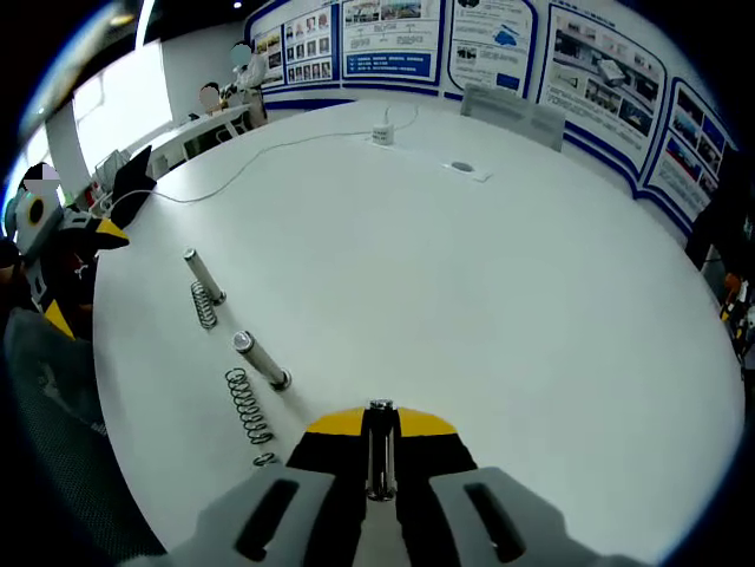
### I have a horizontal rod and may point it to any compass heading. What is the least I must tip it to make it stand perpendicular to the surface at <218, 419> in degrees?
90 degrees

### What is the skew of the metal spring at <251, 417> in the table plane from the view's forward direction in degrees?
35 degrees

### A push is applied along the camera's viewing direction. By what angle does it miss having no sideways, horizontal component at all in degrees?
40 degrees

